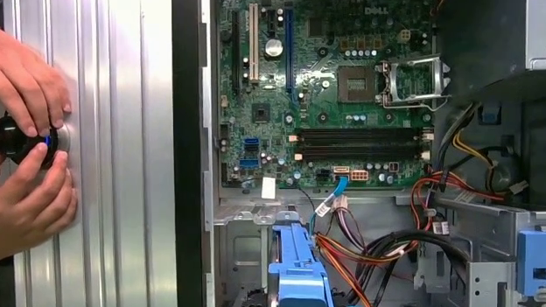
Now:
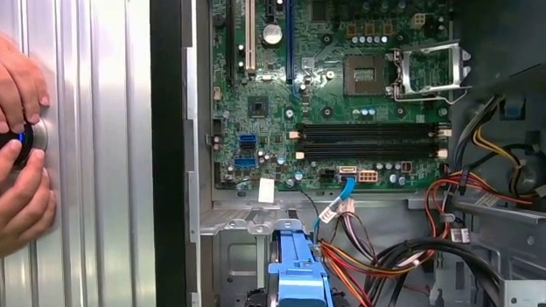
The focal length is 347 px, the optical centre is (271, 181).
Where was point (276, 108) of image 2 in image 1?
[277, 114]
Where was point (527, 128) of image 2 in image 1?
[502, 132]
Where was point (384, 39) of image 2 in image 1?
[374, 53]
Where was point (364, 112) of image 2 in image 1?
[356, 118]
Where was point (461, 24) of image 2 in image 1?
[443, 39]
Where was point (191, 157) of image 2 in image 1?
[206, 159]
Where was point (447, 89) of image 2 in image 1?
[430, 98]
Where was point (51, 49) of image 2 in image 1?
[73, 61]
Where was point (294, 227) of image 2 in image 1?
[292, 218]
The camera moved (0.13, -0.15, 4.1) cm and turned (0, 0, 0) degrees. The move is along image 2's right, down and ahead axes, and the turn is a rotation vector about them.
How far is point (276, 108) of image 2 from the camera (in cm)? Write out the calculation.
Same point in image 1: (277, 114)
Lens distortion: small
Without the rotation = (277, 114) rotated by (0, 0, 0) degrees = (277, 114)
Shift in y = 114 - 108 = 6 px, too small to triangulate
Estimated depth: about 36.3 cm
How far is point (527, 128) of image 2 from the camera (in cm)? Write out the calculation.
Same point in image 1: (502, 132)
Lens distortion: small
Without the rotation = (502, 132) rotated by (0, 0, 0) degrees = (502, 132)
Shift in x = 502 - 527 = -25 px
Pixels from centre = 502 - 271 = 231 px
Depth = (focal length * move right - pixels from centre * move ahead) / shift = (347 * 0.13 - 231 * 4.1) / (-25) = (45.11 - 947.1) / (-25) = -901.99 / (-25) = 36.1 cm
